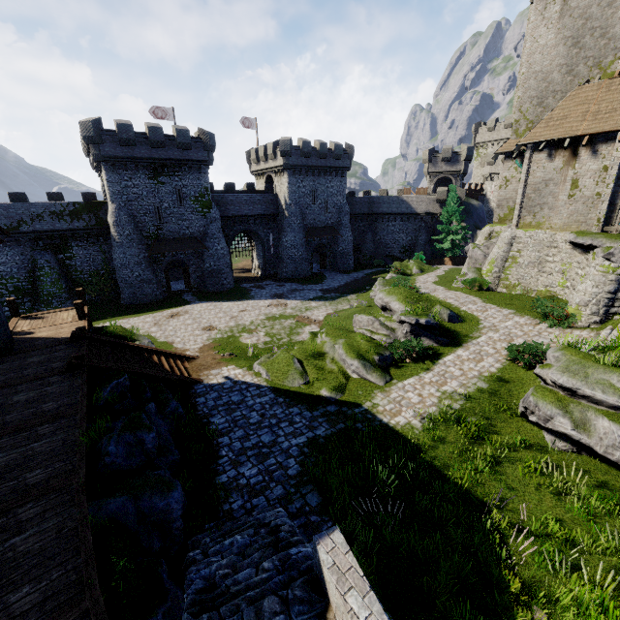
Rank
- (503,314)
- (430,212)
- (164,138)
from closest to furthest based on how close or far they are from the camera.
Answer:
(503,314) → (164,138) → (430,212)

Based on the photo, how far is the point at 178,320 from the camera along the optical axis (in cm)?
2700

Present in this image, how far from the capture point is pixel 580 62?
67.8ft

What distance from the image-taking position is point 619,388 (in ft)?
28.3

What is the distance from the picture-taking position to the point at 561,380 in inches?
376

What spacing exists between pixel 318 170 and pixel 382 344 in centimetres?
3322

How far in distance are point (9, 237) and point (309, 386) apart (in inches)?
1320

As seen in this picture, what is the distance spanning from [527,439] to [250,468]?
903 centimetres

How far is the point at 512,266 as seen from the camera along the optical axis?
23.0m

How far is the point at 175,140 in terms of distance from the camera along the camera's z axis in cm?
3116

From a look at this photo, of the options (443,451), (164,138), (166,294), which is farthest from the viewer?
(166,294)

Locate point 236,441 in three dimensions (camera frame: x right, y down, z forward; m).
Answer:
(-2.45, 4.40, 10.38)

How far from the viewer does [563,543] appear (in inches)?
275

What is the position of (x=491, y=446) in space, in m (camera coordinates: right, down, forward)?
(5.88, 4.40, 10.03)

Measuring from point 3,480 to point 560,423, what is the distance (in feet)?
46.4

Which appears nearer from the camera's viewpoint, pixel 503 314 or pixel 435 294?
pixel 503 314

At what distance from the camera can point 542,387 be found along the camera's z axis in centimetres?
1014

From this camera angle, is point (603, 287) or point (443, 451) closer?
point (443, 451)

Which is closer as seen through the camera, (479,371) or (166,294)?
(479,371)

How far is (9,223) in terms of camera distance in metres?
28.3

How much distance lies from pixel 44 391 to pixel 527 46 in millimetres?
35301

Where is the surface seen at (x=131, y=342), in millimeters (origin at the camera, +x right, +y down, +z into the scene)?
(-8576, 1557, 14875)

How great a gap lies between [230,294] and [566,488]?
32.1 meters
